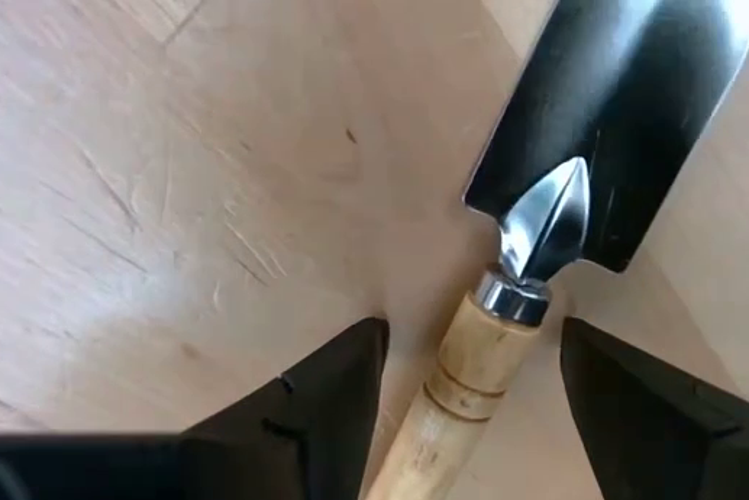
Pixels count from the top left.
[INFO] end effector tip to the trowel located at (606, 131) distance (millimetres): 54
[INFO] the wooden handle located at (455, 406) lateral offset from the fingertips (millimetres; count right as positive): -6
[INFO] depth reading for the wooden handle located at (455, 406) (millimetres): 94
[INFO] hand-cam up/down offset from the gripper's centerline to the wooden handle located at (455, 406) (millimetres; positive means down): +5
